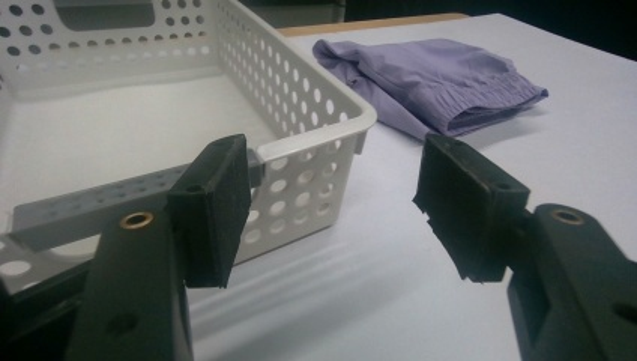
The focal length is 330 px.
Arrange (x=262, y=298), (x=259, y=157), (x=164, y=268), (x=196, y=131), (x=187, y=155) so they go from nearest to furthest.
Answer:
(x=164, y=268), (x=259, y=157), (x=262, y=298), (x=187, y=155), (x=196, y=131)

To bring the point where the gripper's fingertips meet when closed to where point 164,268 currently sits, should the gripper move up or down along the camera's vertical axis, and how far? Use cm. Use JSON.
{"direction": "down", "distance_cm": 2.1}

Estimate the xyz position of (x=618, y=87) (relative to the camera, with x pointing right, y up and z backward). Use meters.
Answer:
(0.403, 0.125, -0.436)

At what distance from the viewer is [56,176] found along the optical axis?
8.91 inches

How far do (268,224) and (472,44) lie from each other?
519 mm

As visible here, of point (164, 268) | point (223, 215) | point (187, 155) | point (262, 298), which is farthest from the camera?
point (187, 155)

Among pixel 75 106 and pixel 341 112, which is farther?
pixel 75 106

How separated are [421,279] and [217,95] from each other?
255 mm

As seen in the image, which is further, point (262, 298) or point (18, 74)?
point (18, 74)

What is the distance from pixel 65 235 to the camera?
0.338 ft

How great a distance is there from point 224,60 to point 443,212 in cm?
32.0

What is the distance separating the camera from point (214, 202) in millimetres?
76

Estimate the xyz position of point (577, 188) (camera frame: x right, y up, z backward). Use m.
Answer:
(0.211, -0.006, -0.264)

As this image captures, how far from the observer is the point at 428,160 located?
4.05 inches

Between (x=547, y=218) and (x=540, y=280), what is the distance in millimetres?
14

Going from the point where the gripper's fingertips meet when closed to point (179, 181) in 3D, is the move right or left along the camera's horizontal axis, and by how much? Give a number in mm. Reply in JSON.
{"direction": "left", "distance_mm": 39}

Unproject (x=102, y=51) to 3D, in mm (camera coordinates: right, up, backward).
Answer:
(-209, 125, -313)

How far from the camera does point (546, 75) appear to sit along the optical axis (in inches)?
17.78

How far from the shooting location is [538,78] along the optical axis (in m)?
0.439

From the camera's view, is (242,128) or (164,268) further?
(242,128)

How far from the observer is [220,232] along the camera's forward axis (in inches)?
3.12

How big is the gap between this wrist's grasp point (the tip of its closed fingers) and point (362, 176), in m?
0.145

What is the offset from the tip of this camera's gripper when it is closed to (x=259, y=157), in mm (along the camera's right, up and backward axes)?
(-28, 5, -19)

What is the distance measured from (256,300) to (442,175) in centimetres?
11.7

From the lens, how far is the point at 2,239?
0.097 meters

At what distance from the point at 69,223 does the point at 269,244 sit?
0.329ft

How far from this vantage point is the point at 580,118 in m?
0.362
